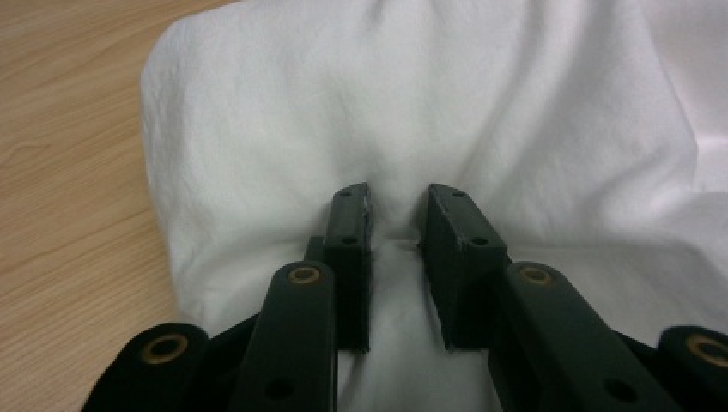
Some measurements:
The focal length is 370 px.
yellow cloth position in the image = no yellow cloth in view
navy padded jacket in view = no
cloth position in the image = (430,95)
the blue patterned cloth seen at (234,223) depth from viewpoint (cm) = not in this picture
